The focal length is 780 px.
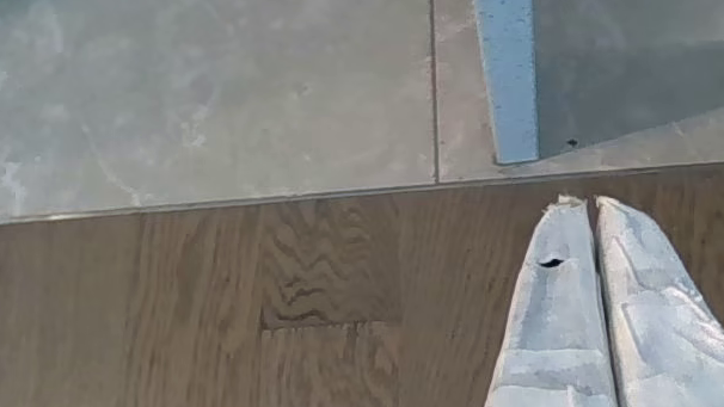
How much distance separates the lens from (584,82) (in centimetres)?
80.8

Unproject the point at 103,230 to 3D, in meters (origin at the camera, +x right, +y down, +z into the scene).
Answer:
(-0.253, 0.031, 0.847)

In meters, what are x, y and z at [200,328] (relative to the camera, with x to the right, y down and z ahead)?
(-0.150, 0.121, 0.777)

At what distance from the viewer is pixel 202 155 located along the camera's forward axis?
2.830ft

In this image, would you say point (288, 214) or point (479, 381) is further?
point (288, 214)

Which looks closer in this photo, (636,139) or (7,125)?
(636,139)

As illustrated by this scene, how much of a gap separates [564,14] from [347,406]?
47.9 cm

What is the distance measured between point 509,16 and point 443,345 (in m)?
0.308

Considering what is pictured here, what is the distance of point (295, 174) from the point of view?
0.830m

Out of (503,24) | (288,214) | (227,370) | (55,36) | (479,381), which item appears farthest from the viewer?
(55,36)

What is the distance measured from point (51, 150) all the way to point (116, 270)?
16.6 cm

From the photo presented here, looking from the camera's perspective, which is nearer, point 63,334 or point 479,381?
point 479,381

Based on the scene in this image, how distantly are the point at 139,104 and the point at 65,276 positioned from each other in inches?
7.88

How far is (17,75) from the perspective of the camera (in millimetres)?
956

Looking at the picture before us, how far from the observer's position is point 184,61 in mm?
921

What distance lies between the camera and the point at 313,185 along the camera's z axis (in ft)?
2.692

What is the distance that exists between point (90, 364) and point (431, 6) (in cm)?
50.9

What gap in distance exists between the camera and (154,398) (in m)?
0.757

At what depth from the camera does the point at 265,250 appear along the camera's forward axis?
0.800 metres

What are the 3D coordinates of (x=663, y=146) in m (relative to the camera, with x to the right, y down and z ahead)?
(0.305, -0.060, 0.757)

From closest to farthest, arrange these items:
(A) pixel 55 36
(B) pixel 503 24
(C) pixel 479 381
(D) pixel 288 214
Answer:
(B) pixel 503 24, (C) pixel 479 381, (D) pixel 288 214, (A) pixel 55 36

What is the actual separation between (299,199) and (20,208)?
0.286 metres

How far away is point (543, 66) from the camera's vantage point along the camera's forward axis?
828 mm
